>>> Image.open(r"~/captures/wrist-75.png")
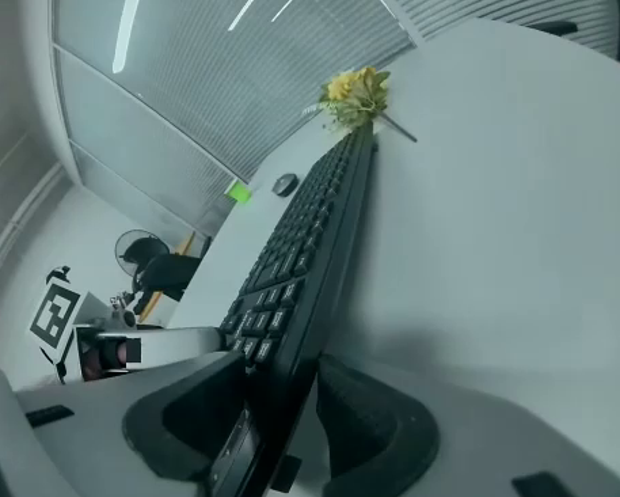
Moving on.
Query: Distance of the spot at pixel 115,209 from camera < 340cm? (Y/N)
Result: Y
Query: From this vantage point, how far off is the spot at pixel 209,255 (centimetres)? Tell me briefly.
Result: Close to 62.5cm.
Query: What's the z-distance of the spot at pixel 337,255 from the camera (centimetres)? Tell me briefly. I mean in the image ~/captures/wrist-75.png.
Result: 12.8cm from the camera.
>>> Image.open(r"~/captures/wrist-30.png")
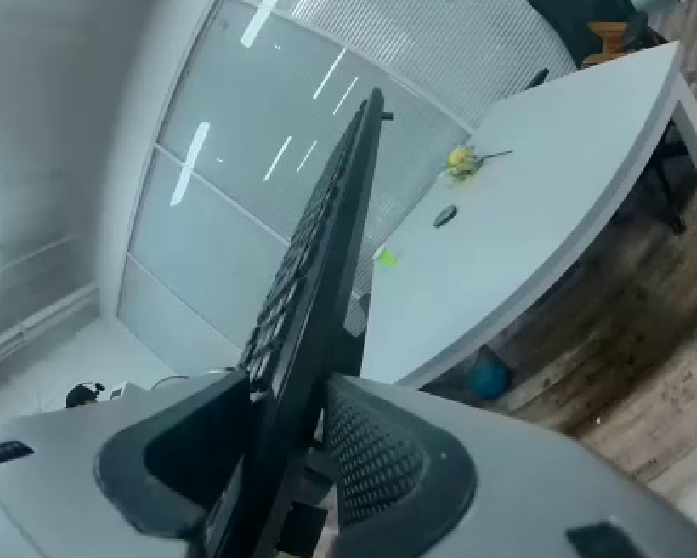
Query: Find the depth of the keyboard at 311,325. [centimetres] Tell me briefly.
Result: Roughly 11.2cm.
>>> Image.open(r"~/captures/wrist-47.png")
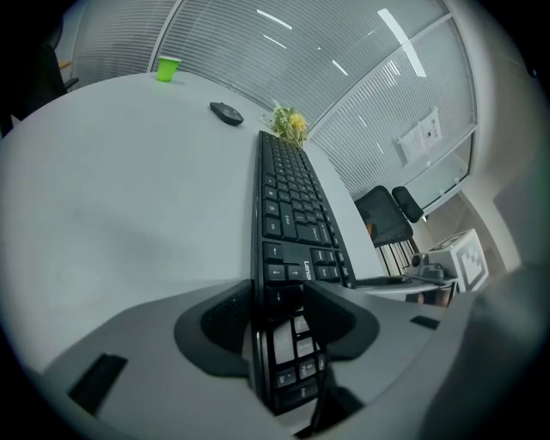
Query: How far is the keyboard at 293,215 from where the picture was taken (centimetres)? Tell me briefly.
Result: The camera is 13.6cm from the keyboard at 293,215.
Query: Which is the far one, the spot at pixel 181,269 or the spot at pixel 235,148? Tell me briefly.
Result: The spot at pixel 235,148.
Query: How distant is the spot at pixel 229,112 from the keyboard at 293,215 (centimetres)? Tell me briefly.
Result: approx 29.2cm
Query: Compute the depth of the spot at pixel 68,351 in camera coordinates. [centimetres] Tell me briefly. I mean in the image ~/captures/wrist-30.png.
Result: Close to 164.3cm.
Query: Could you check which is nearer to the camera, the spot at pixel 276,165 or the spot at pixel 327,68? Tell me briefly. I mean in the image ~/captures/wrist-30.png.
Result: The spot at pixel 327,68.
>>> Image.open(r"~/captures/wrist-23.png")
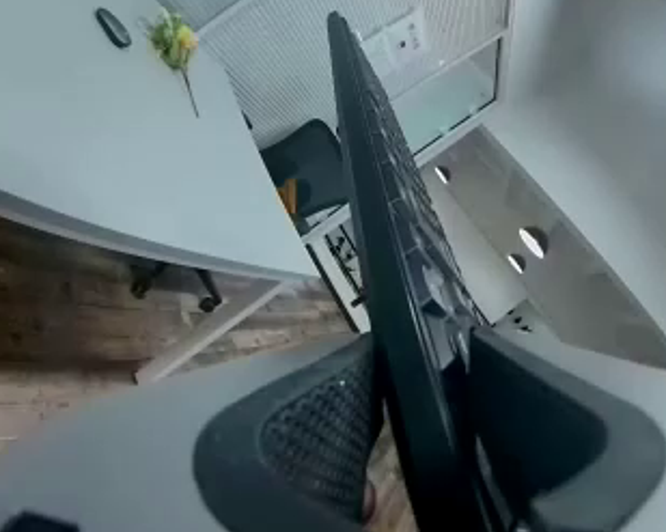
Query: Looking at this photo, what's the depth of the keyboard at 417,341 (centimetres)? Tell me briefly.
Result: 10.9cm.
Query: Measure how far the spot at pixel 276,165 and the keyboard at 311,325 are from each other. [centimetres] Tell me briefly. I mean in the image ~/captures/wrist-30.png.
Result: Close to 140.6cm.
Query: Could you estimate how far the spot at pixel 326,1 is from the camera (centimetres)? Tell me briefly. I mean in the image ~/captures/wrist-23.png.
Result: Depth: 109.7cm.
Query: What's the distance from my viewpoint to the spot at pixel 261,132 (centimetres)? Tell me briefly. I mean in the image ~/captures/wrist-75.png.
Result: Roughly 88.2cm.
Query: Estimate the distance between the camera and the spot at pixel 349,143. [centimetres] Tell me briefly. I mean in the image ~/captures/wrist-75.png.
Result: Maybe 24.7cm.
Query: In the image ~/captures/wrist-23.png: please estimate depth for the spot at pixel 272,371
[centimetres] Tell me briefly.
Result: 9.5cm.
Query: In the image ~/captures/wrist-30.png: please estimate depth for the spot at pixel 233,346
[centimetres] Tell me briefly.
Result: 198.6cm from the camera.
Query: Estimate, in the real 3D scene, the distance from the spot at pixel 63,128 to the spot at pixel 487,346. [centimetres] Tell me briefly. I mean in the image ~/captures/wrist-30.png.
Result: They're about 341.2cm apart.
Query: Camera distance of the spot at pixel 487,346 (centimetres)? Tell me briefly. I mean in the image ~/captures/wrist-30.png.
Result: The spot at pixel 487,346 sits about 120.4cm away.
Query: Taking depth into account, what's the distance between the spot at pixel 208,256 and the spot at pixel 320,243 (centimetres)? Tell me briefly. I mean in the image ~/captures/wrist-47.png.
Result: My estimate is 10.9cm.
